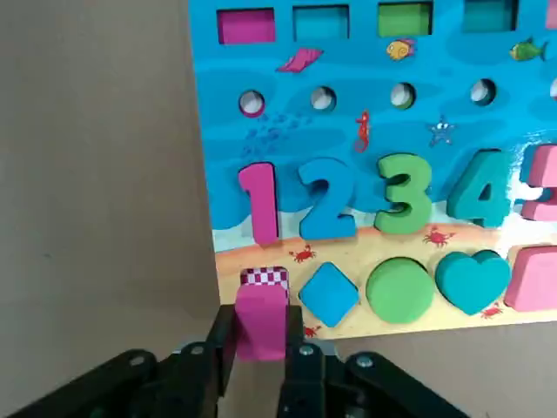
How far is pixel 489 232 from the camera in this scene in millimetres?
177

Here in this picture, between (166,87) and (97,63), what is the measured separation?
0.032 metres

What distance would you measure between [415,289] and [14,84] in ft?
0.718

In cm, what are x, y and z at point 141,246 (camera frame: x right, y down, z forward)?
(-7.2, 1.7, 17.5)

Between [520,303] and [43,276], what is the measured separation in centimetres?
25.5

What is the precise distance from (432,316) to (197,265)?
0.430 ft

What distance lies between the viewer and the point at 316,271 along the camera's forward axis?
177 millimetres

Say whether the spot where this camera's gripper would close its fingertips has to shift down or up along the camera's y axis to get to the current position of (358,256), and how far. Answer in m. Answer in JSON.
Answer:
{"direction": "up", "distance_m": 0.028}

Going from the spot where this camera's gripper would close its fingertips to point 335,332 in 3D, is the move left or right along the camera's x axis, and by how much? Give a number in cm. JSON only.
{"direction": "right", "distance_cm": 3.9}

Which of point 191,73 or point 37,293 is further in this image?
point 37,293

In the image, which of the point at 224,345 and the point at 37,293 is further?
the point at 37,293

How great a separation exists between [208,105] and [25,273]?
131 millimetres

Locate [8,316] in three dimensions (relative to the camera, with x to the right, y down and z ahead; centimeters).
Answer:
(-14.7, 5.5, 18.1)

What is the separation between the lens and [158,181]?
168 mm

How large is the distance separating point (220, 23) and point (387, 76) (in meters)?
0.079

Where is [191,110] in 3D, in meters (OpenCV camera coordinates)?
(-0.043, -0.050, 0.161)

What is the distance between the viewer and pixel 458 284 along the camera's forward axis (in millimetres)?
177

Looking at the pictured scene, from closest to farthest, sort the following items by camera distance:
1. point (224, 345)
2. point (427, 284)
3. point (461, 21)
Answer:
1. point (224, 345)
2. point (461, 21)
3. point (427, 284)

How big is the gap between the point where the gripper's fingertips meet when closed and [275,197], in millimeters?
59

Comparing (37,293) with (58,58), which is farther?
(37,293)

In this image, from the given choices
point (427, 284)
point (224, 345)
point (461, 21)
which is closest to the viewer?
point (224, 345)

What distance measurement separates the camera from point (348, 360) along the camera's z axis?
0.346ft

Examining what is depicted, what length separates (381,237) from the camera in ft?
0.572

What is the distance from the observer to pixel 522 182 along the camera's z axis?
6.73 inches

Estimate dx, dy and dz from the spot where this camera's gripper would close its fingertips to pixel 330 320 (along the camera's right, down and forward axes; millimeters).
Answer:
(35, 5, 21)

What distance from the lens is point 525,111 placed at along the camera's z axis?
16.3cm

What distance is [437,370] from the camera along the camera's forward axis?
7.89 inches
